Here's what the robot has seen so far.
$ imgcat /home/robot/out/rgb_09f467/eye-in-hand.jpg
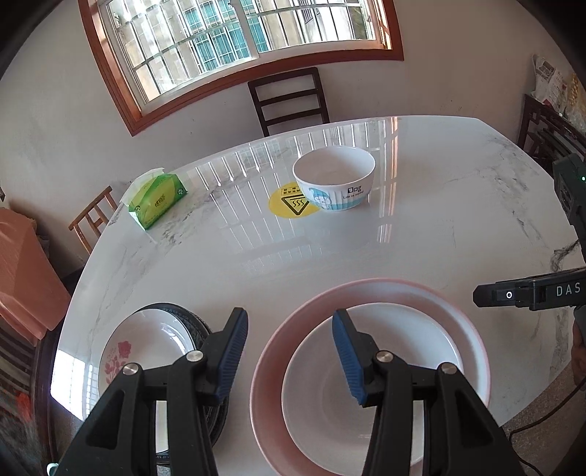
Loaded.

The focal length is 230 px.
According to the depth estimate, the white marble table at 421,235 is 0.253 metres from the camera.
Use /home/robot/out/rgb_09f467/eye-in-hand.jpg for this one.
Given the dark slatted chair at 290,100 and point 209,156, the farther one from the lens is the dark slatted chair at 290,100.
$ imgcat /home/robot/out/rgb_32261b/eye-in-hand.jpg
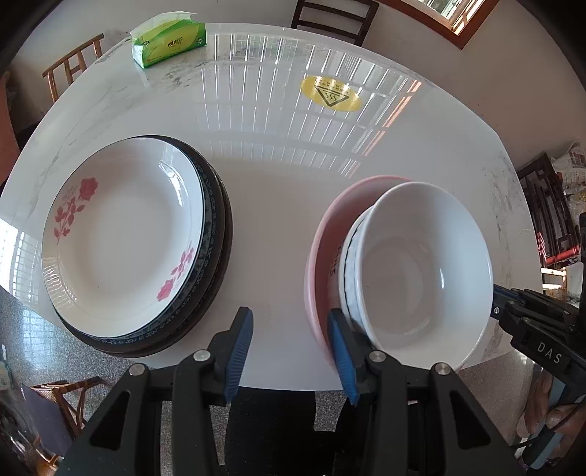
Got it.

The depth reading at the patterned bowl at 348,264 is 0.108 metres.
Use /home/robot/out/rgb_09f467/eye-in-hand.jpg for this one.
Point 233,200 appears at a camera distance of 0.400 metres.
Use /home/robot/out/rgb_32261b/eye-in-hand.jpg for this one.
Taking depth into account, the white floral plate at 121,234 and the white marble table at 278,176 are 0.160 metres apart.
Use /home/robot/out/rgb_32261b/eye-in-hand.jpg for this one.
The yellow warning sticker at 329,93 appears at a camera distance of 0.274 metres.
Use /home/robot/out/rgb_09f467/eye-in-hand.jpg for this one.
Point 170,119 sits 0.902 metres from the camera.
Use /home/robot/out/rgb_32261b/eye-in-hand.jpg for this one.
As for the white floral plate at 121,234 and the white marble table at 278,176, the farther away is the white marble table.
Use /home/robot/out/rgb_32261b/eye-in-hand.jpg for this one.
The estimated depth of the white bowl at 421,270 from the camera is 0.156 metres.
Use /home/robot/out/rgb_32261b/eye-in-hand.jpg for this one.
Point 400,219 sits 0.139 metres from the camera.
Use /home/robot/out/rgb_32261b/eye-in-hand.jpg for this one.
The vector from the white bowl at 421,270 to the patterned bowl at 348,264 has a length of 0.090 metres.
